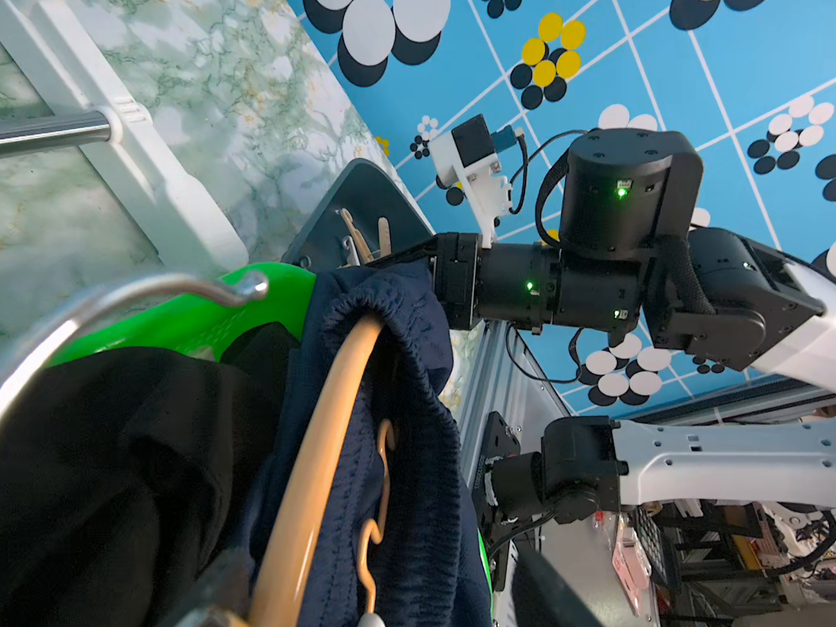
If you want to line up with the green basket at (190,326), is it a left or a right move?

Left

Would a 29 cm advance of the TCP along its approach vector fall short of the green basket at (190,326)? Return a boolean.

False

